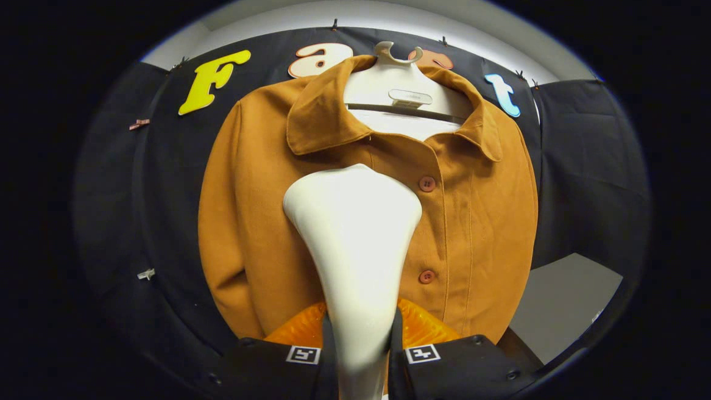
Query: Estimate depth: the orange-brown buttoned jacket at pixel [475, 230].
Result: 7.0in.
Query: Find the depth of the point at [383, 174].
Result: 6.3in.
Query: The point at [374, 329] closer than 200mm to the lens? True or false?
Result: True.
